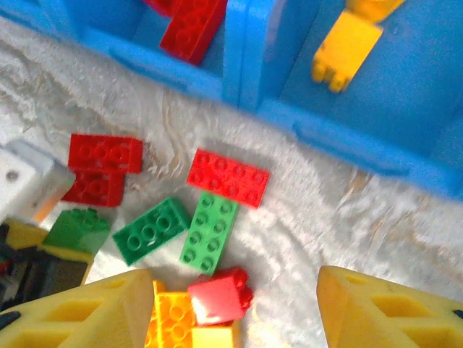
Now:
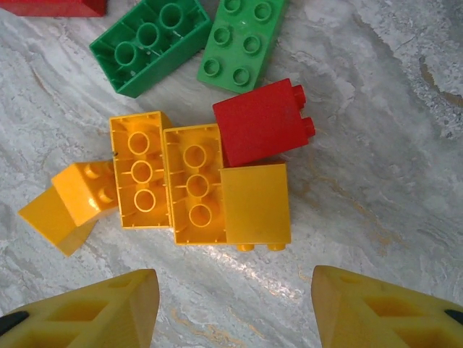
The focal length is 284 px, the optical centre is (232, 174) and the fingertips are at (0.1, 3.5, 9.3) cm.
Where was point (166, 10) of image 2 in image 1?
[160, 219]
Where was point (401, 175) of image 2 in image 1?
[312, 326]
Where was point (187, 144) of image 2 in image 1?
[172, 304]
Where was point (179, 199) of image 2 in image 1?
[167, 339]
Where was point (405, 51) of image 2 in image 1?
[310, 246]
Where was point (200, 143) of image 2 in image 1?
[180, 305]
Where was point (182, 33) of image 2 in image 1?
[170, 232]
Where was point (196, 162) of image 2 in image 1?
[177, 316]
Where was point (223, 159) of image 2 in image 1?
[194, 320]
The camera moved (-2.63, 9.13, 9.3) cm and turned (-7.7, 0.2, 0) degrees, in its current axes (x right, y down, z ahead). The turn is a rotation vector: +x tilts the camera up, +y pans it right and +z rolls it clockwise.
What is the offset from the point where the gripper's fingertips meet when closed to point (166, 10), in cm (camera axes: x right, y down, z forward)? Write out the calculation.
Match in image 1: (160, 219)
Lens distortion: small
Without the rotation = (160, 219) rotated by (7.7, -0.2, 0) degrees = (160, 180)
Parallax in y = 180 − 10 = 170 px
Pixels from centre = 180 − 174 = 6 px
Depth = (focal length × move down − pixels from centre × move ahead) ÷ parallax = (284 × 9.13 − 6 × 9.3) ÷ 170 = (2592.92 − 55.8) ÷ 170 = 2537.12 ÷ 170 = 14.9 cm
Right of the camera = (x − centre x) × depth ÷ focal length = (166 − 232) × 14.9 ÷ 284 = -3.5 cm
Down from the camera = (y − centre y) × depth ÷ focal length = (10 − 174) × 14.9 ÷ 284 = -8.6 cm
Offset = (right, down, depth) − fingertips = (-3.5, -8.6, 14.9) − (0.1, 3.5, 9.3) = (-3.6, -12.1, 5.6) cm
Would closing now pinch that exact spot? no
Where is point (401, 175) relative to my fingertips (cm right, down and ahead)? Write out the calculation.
Match in image 1: (312, 326)
Lens distortion: small
Without the rotation = (312, 326) rotated by (7.7, -0.2, 0) degrees = (306, 280)
Parallax in y = 280 − 175 = 105 px
Pixels from centre = 280 − 174 = 106 px
Depth = (focal length × move down − pixels from centre × move ahead) ÷ parallax = (284 × 9.13 − 106 × 9.3) ÷ 105 = (2592.92 − 985.8) ÷ 105 = 1607.12 ÷ 105 = 15.3 cm
Right of the camera ≈ 9.3 cm
Down from the camera ≈ 0.1 cm
Offset = (right, down, depth) − fingertips = (9.3, 0.1, 15.3) − (0.1, 3.5, 9.3) = (9.2, -3.4, 6.0) cm
Would closing now pinch that exact spot? no
